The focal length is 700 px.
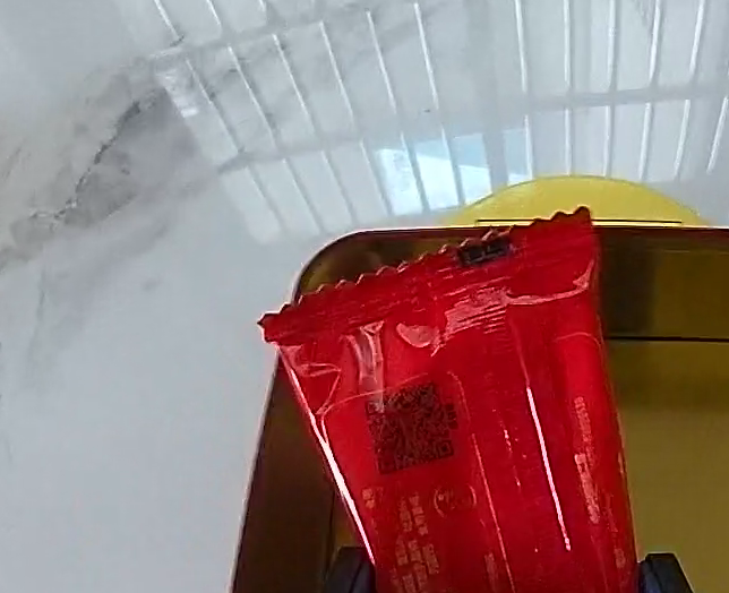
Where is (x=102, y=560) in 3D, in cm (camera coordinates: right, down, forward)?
(-7.6, 7.0, 17.5)

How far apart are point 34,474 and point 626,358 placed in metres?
0.176

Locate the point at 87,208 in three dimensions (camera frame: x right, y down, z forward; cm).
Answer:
(-10.6, -3.5, 25.0)

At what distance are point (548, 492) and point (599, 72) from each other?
6.65 inches

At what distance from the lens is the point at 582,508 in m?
0.101

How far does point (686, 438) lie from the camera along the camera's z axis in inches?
5.79

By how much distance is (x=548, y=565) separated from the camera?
10.1cm

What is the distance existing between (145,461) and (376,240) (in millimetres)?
98

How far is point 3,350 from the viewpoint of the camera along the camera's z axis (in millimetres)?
226

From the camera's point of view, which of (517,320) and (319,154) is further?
(319,154)

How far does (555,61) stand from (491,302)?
0.154m

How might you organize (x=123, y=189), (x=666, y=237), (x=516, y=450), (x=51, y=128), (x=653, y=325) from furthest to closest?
(x=51, y=128) → (x=123, y=189) → (x=653, y=325) → (x=666, y=237) → (x=516, y=450)

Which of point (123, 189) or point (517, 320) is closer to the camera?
point (517, 320)

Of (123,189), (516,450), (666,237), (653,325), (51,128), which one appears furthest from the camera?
(51,128)

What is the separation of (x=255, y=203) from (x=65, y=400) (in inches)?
3.45

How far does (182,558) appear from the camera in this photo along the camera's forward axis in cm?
17.0

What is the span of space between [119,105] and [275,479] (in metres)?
0.212

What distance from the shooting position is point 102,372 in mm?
207

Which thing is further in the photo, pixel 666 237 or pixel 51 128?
pixel 51 128

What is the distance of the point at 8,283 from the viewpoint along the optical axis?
0.797 feet

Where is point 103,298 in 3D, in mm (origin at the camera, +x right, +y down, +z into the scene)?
(-88, -1, 224)

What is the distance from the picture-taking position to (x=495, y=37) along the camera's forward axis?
24.2cm

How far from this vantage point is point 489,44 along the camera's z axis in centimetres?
24.1
